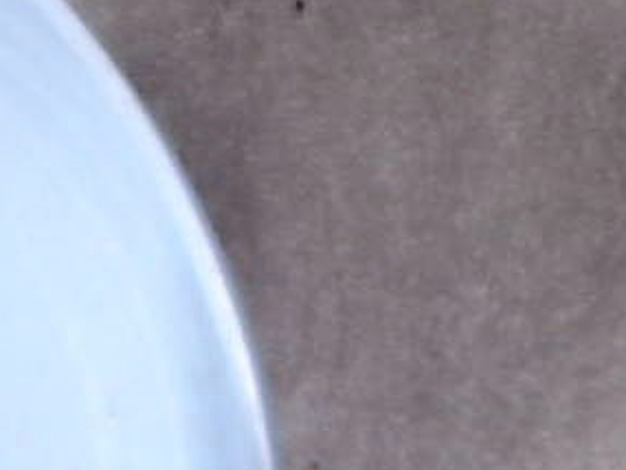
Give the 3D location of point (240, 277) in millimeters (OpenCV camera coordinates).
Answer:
(-22, 13, 302)

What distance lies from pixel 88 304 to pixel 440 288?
0.14 metres

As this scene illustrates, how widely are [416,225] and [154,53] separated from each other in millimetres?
106

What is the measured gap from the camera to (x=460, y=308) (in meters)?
0.28

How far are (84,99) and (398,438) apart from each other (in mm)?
161

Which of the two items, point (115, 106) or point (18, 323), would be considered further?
point (18, 323)

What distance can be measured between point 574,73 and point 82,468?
0.18 meters

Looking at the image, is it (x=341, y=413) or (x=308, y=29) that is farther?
(x=308, y=29)

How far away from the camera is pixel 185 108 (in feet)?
1.05

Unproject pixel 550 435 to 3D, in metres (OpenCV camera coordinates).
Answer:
(0.063, 0.053, 0.262)

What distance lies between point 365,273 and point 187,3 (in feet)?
0.36

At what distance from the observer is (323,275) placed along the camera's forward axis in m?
0.29

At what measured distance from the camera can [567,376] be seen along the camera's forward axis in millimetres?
263

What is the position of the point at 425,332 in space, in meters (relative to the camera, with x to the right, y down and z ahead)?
(0.032, 0.028, 0.279)

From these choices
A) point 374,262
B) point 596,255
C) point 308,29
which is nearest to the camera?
point 596,255

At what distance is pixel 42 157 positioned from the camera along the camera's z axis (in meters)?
0.15

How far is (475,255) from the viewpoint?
0.28 meters

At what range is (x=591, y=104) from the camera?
27.7 cm

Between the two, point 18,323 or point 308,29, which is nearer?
point 18,323

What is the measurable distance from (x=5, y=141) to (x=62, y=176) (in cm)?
1.1

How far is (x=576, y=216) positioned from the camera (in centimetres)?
27.2

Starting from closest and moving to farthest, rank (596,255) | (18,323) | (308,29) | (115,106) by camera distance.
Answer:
1. (115,106)
2. (18,323)
3. (596,255)
4. (308,29)

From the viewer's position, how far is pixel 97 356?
155mm
